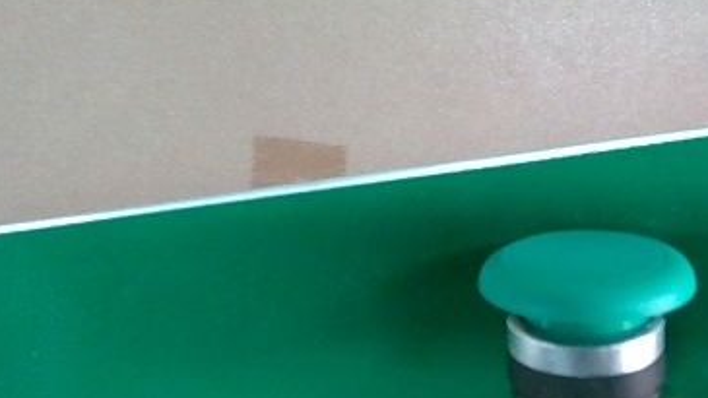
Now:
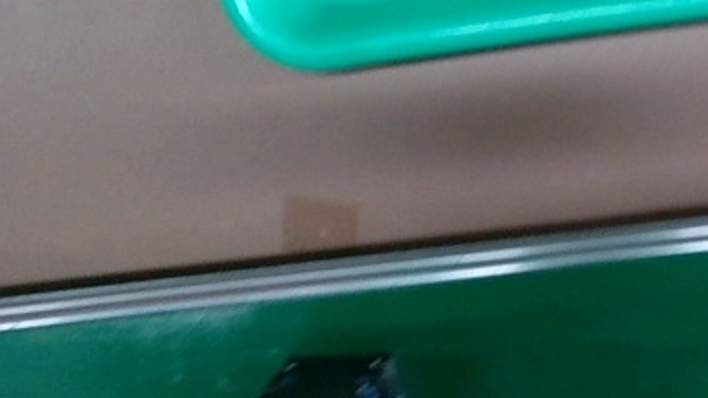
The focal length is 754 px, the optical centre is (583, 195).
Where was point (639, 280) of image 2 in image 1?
out of view
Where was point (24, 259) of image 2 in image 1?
out of view
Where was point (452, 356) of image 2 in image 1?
[447, 292]
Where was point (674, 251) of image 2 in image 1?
out of view
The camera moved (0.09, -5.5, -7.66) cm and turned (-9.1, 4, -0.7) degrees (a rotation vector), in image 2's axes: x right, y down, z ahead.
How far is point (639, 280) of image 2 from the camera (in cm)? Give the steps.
In image 1: out of view, so can't triangulate
Depth by eye: about 22.8 cm
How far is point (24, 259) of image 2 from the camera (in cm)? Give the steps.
In image 1: out of view, so can't triangulate
Depth by eye: about 29.7 cm
